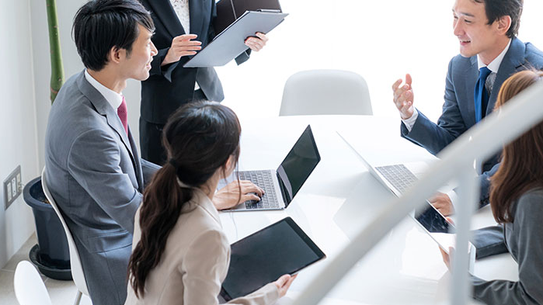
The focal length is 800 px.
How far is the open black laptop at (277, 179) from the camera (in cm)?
239.3
